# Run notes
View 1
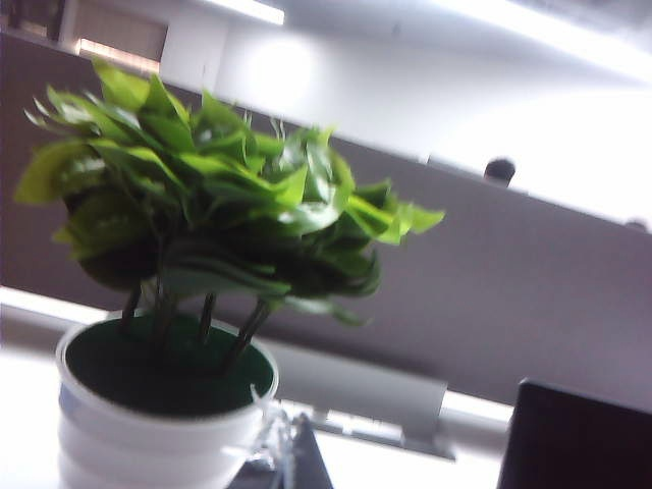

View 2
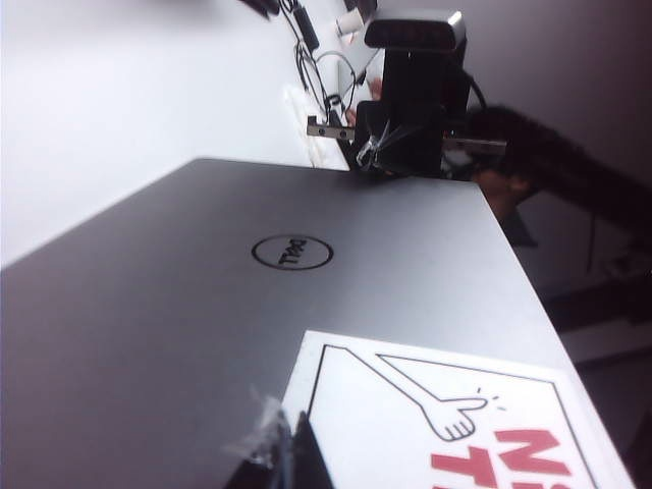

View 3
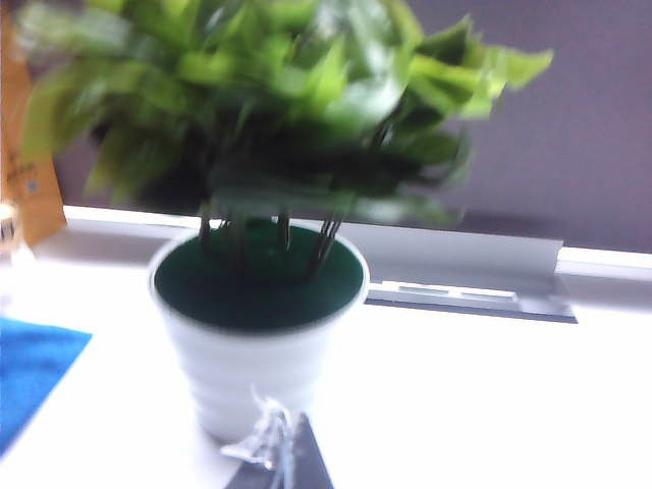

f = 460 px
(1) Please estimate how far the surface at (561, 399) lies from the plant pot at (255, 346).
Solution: about 303 mm
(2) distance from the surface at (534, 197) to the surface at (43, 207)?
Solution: about 632 mm
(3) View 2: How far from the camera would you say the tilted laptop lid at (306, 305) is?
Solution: about 166 mm
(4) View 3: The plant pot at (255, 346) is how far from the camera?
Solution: about 280 mm
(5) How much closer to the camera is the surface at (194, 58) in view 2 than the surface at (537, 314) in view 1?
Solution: 205 mm
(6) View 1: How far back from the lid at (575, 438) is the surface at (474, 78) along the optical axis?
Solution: about 3137 mm
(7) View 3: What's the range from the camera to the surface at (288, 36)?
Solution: about 222 mm
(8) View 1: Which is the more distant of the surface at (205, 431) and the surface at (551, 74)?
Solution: the surface at (551, 74)
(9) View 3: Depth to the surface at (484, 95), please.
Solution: about 211 mm
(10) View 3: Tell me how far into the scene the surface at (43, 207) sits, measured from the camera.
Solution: about 604 mm
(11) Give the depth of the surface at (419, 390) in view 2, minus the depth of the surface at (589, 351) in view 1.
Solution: -562 mm
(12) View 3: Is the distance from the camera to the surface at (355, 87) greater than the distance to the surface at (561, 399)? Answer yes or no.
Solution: no
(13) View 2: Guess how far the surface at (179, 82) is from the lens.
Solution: about 419 mm
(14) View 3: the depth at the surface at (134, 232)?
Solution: about 636 mm
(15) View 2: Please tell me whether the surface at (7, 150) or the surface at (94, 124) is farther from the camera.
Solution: the surface at (94, 124)
